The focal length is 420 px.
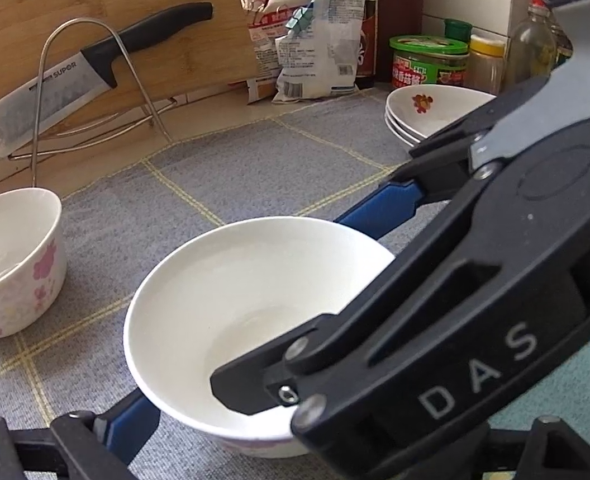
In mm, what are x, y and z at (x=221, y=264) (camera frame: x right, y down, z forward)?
(-33, 11, 184)

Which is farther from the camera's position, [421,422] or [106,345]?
[106,345]

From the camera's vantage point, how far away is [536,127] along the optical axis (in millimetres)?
91

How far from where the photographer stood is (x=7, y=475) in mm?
53

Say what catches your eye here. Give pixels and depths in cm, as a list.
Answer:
- grey checked cloth (253, 169): 34.5 cm
- sauce bottle (369, 38): 49.1 cm
- white bowl (242, 320): 18.1 cm

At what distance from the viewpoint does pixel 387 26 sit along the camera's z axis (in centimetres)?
51.3

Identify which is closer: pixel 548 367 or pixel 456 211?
pixel 548 367

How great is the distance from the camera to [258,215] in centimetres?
29.4

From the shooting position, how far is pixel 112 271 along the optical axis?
0.244m

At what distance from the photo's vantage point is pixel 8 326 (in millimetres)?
185

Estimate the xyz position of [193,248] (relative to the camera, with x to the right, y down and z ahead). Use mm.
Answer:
(-44, 3, 178)

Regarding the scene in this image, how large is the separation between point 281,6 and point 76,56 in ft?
0.907

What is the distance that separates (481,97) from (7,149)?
0.461m

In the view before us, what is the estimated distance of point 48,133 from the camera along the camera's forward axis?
312 mm

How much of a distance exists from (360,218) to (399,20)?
1.550 feet

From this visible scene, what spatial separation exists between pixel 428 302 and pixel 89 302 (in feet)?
0.707

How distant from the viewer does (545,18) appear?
0.415 metres

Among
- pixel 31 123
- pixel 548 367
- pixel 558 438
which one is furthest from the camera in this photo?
pixel 31 123
